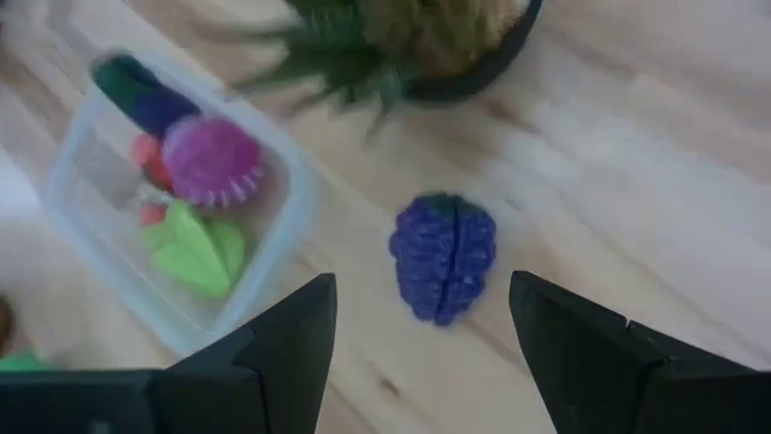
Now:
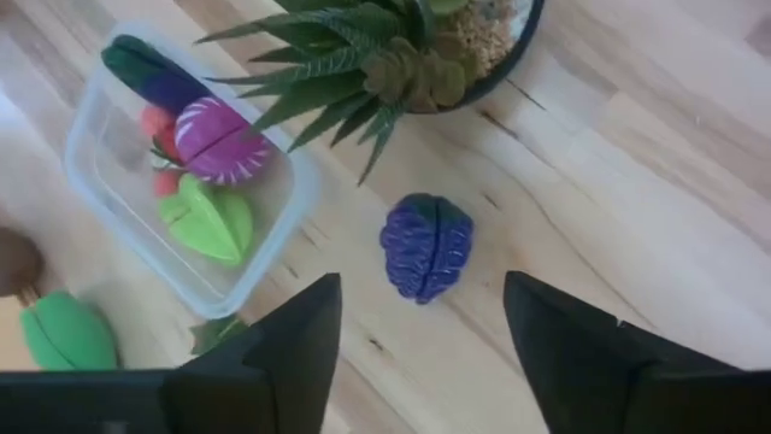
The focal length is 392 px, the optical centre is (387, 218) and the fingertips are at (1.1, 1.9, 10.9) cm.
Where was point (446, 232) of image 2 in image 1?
[467, 225]
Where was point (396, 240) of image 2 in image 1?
[409, 243]
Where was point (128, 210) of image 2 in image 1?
[112, 249]
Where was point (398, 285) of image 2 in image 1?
[412, 304]
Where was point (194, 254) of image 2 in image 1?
[177, 286]
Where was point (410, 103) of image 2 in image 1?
[417, 57]
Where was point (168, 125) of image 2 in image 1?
[157, 151]
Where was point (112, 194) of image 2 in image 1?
[98, 234]
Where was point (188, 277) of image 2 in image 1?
[169, 314]
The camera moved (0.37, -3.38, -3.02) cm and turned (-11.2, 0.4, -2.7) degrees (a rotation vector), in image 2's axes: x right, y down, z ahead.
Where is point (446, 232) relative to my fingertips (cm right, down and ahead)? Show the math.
Same point in image 1: (467, 225)
Lens distortion: small
With the camera's turn undone = (467, 225) rotated by (11.2, -0.4, 2.7) degrees = (467, 151)
Disparity in y = 151 − 232 = -81 px
Pixels from centre = 151 − 218 = -67 px
Depth = (focal length × move down − pixels from centre × move ahead) ÷ disparity = (392 × (-3.38) − (-67) × (-3.02)) ÷ (-81) = (-1324.96 − 202.34) ÷ (-81) = -1527.3 ÷ (-81) = 18.9 cm
Right of the camera = (x − centre x) × depth ÷ focal length = (446 − 387) × 18.9 ÷ 392 = 2.8 cm
Down from the camera = (y − centre y) × depth ÷ focal length = (232 − 218) × 18.9 ÷ 392 = 0.7 cm
Offset = (right, down, depth) − fingertips = (2.8, 0.7, 18.9) − (1.1, 1.9, 10.9) = (1.7, -1.2, 8.0) cm
Between the fingers? no
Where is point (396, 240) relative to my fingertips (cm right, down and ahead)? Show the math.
Same point in image 1: (409, 243)
Lens distortion: small
With the camera's turn undone = (409, 243) rotated by (11.2, -0.4, 2.7) degrees = (407, 167)
Disparity in y = 167 − 240 = -73 px
Pixels from centre = 167 − 218 = -51 px
Depth = (focal length × move down − pixels from centre × move ahead) ÷ disparity = (392 × (-3.38) − (-51) × (-3.02)) ÷ (-73) = (-1324.96 − 154.02) ÷ (-73) = -1478.98 ÷ (-73) = 20.3 cm
Right of the camera = (x − centre x) × depth ÷ focal length = (396 − 387) × 20.3 ÷ 392 = 0.5 cm
Down from the camera = (y − centre y) × depth ÷ focal length = (240 − 218) × 20.3 ÷ 392 = 1.1 cm
Offset = (right, down, depth) − fingertips = (0.5, 1.1, 20.3) − (1.1, 1.9, 10.9) = (-0.6, -0.8, 9.4) cm
Between the fingers? no
